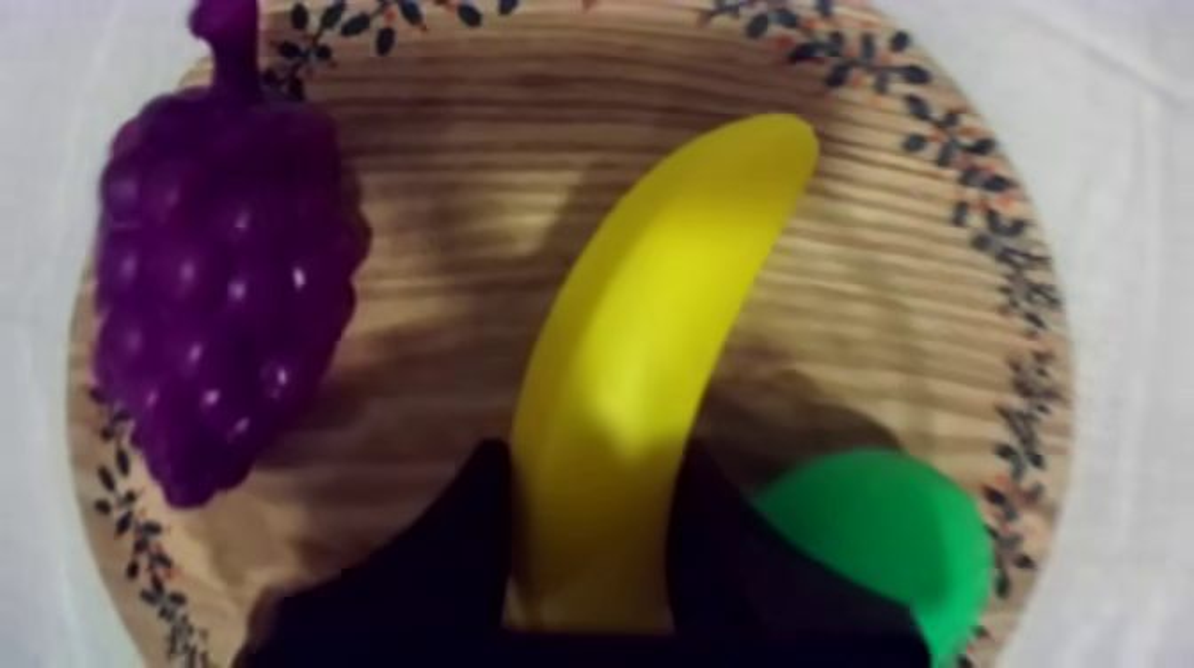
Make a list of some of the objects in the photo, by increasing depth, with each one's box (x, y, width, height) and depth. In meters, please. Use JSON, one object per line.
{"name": "purple toy grapes", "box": [94, 0, 274, 508], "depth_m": 0.120}
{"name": "green toy fruit", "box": [752, 449, 241, 217], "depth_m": 0.132}
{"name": "round wooden plate", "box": [69, 0, 1001, 666], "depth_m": 0.171}

